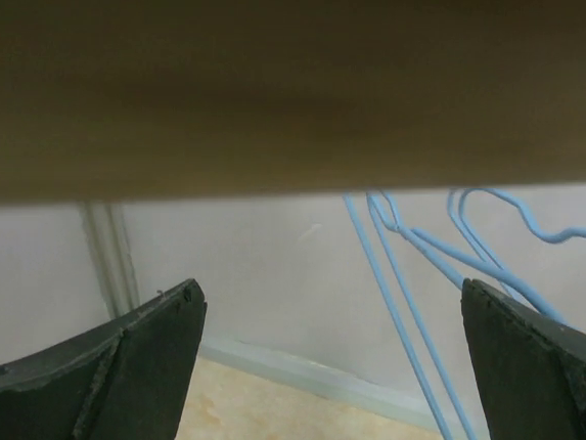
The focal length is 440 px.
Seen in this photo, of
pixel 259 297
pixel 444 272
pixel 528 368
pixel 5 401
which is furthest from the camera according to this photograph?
pixel 259 297

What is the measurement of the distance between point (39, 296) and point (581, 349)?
0.559m

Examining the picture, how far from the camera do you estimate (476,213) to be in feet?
1.371

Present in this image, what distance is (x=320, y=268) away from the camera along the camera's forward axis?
0.519m

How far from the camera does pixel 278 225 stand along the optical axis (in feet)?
1.641

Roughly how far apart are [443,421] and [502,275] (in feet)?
0.827

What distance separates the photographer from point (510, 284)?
44.0 centimetres

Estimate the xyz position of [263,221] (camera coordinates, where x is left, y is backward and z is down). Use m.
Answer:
(0.032, -0.504, 0.002)

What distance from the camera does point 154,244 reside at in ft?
1.895

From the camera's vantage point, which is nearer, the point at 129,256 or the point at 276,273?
the point at 276,273

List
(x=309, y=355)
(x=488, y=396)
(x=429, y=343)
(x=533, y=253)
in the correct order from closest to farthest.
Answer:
1. (x=488, y=396)
2. (x=533, y=253)
3. (x=429, y=343)
4. (x=309, y=355)

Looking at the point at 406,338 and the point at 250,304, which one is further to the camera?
the point at 250,304

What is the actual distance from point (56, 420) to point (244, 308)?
53.5 centimetres

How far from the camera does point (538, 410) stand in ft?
0.283

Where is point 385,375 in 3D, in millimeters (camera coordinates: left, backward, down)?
(-127, -596, 214)

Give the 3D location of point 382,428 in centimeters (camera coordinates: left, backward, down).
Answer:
(-11.8, -56.3, 27.3)

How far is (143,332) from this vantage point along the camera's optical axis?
4.08 inches

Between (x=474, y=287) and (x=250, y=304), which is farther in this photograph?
(x=250, y=304)

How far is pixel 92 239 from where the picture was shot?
0.567 m

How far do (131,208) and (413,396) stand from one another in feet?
1.471

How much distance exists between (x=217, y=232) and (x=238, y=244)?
0.093 ft

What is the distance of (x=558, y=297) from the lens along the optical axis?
0.436 meters

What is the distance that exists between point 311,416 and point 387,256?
0.249m
